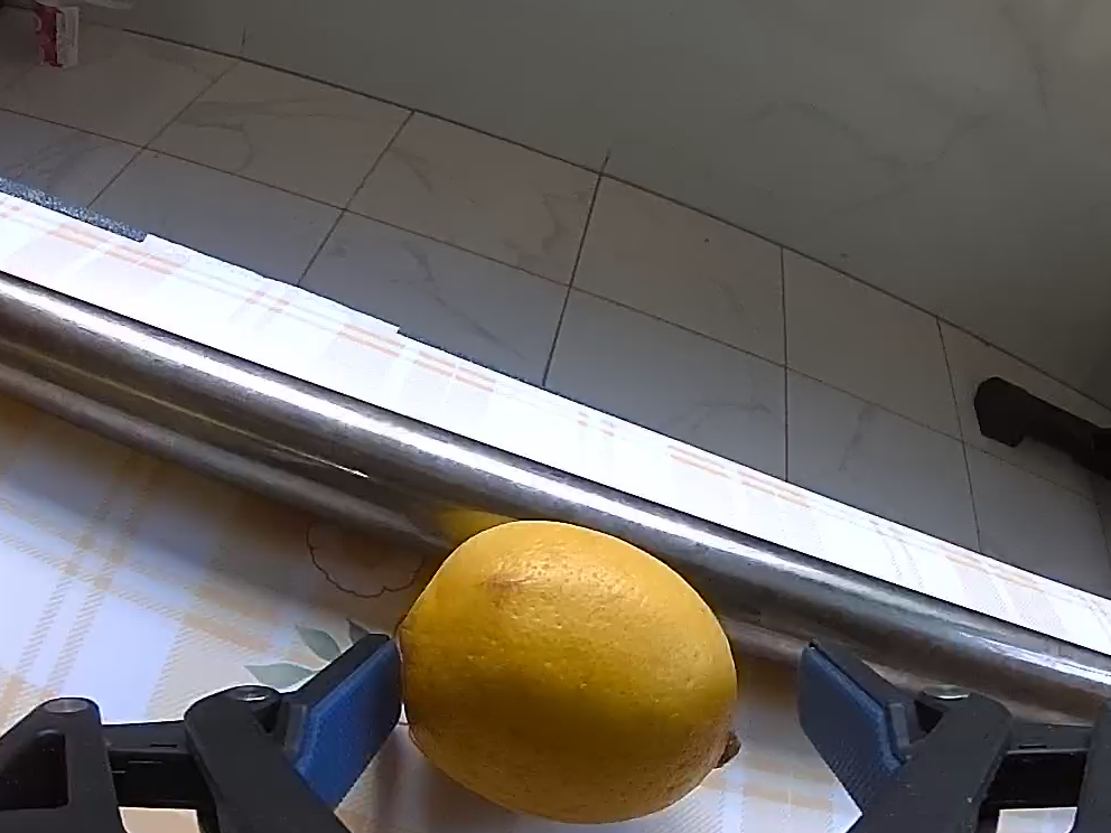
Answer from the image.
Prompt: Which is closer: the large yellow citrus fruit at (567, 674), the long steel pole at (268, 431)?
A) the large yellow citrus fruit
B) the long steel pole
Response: A) the large yellow citrus fruit

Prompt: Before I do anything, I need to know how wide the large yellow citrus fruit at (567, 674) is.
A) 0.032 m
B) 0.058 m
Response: B) 0.058 m

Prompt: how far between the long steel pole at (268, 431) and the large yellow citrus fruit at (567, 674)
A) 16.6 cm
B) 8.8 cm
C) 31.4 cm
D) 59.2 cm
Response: B) 8.8 cm

